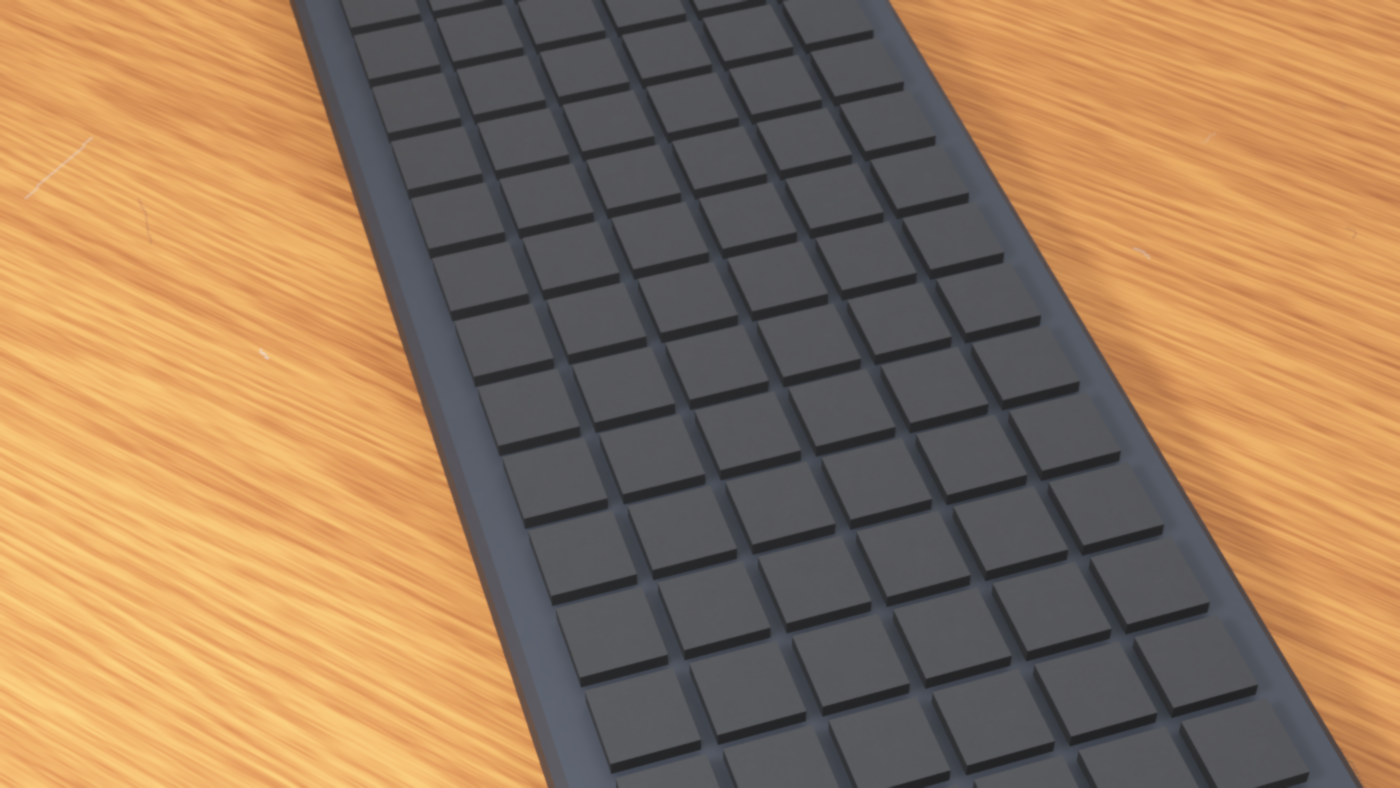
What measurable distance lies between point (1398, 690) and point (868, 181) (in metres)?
0.15

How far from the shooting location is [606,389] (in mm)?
472

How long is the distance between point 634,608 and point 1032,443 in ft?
0.28

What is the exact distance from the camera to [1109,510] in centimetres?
44.9

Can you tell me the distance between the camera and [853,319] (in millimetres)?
486

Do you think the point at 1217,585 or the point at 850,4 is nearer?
the point at 1217,585

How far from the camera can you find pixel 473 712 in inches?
17.34

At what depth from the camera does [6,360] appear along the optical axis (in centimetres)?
50.3

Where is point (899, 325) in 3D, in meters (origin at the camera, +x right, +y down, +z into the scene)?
(0.039, -0.014, 0.482)

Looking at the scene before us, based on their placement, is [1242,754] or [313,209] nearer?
[1242,754]

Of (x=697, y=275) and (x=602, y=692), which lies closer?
(x=602, y=692)

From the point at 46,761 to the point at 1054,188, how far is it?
0.24 m

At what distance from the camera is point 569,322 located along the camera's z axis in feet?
1.59

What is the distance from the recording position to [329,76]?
21.35 inches

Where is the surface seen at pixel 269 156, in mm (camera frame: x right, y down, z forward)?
(-96, -53, 545)

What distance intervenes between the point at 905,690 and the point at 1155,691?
4.4 centimetres

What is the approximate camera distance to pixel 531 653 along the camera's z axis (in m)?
0.43
